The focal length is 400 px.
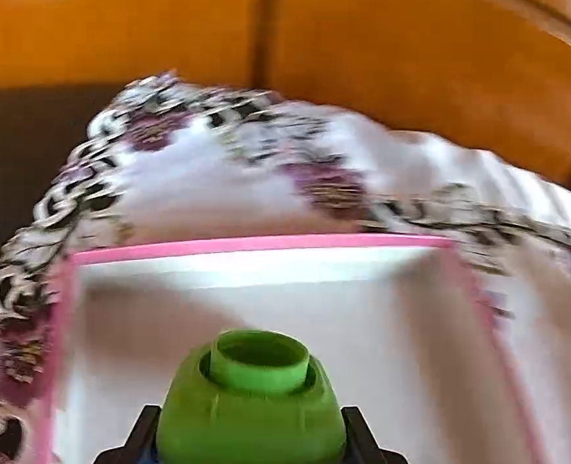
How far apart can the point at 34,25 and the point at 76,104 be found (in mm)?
132

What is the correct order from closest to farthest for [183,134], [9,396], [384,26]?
[9,396] → [183,134] → [384,26]

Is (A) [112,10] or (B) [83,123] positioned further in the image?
(A) [112,10]

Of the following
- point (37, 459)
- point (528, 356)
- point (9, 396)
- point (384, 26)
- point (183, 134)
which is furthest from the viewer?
point (384, 26)

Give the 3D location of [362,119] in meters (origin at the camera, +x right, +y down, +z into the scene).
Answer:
(0.068, -0.100, 0.341)

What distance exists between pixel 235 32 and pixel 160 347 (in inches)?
11.91

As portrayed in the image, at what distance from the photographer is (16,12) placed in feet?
1.032

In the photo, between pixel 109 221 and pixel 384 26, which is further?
pixel 384 26

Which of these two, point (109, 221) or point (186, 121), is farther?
point (186, 121)

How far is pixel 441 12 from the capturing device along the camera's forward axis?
1.003 feet

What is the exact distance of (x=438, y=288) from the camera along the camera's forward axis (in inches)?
7.80

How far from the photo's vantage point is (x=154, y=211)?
0.224 m

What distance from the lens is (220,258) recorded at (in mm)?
179

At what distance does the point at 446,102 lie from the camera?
0.367 metres

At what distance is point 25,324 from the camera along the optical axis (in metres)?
0.164

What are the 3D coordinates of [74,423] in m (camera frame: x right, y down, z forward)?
(-0.083, 0.072, 0.128)

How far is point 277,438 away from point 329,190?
0.190m

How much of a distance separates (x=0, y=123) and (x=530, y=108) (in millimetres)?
522

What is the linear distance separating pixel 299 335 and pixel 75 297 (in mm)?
102

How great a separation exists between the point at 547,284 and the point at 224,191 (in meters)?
0.227

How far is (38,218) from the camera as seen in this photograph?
0.213 meters

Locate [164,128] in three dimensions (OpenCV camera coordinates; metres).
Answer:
(-0.088, -0.080, 0.286)

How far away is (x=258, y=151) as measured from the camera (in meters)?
0.275
